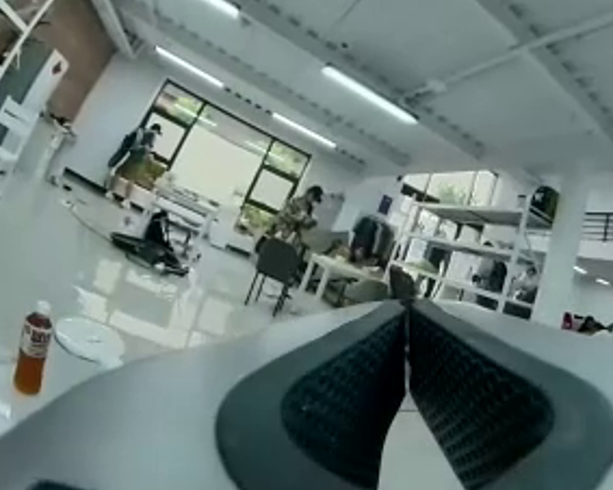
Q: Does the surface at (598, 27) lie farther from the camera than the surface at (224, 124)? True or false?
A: False
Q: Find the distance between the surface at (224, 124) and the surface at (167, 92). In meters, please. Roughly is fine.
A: 1.1 m
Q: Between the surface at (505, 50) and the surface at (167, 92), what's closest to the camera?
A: The surface at (505, 50)
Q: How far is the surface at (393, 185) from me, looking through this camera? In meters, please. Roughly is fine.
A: 5.1 m
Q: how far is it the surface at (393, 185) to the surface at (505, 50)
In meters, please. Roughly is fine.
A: 3.2 m
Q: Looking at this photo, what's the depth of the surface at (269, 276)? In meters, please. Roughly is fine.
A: 3.8 m
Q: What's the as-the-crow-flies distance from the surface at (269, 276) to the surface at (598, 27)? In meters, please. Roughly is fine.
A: 3.8 m
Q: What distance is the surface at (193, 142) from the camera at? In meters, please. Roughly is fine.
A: 5.1 m
